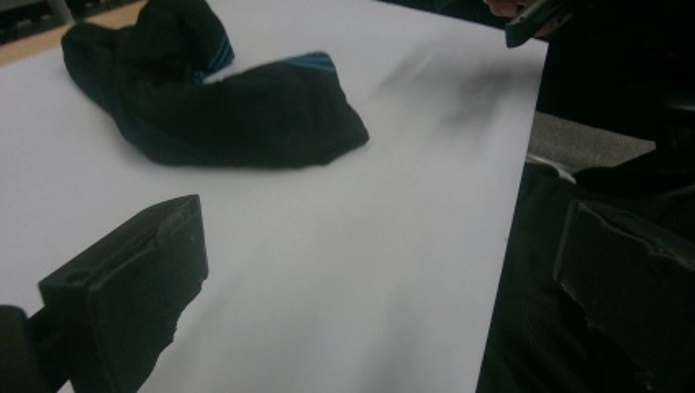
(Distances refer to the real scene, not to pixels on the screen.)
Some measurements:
- How far are point (69, 233) and point (95, 328) from each other?
- around 22.0 cm
- How far are point (412, 31) and point (482, 61) from each other?
- around 11.1 cm
- How far are point (87, 202) and point (200, 221) from each other?
- around 21.4 cm
- Point (412, 31) and point (95, 328): which is further from the camera?
- point (412, 31)
- Going by depth from the camera, is point (200, 221) the nearer one relative to point (87, 202)? (Y/N)
- Y
- Depth of point (476, 25) from the viewer?
- around 53.9 cm
